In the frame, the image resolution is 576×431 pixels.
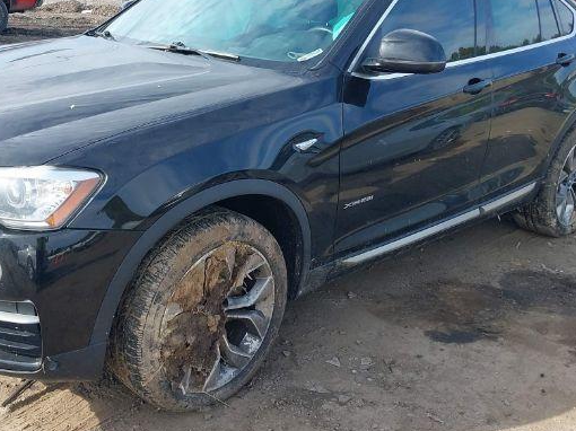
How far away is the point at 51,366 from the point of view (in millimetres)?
2424

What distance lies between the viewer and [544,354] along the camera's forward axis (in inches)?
142

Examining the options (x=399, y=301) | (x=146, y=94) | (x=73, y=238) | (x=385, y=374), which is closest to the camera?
(x=73, y=238)

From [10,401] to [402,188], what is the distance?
76.4 inches

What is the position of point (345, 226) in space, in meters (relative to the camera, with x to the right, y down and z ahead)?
(0.25, 0.04, 3.23)

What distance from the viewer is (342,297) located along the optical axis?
4017 millimetres

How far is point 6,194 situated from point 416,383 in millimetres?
1918

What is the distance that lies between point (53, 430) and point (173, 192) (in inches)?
41.9

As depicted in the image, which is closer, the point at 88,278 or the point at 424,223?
the point at 88,278

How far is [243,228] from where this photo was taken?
9.16 ft

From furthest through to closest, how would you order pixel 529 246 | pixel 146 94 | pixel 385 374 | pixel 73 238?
pixel 529 246 > pixel 385 374 > pixel 146 94 > pixel 73 238

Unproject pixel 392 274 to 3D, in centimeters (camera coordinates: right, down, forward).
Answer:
(60, 34, 435)

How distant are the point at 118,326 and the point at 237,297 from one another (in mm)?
543

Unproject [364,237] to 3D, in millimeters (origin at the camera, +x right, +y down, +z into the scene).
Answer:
(343, 97, 3371)

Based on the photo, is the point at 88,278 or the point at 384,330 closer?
the point at 88,278

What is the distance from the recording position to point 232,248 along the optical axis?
9.17 ft

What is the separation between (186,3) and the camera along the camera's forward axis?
383 cm

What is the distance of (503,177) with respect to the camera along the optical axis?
4.20 meters

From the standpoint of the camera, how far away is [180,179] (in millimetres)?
2507

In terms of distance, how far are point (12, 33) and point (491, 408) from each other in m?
13.5

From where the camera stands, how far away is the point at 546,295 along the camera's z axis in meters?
4.26

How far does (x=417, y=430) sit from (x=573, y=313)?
5.04 feet

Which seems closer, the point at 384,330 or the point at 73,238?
the point at 73,238
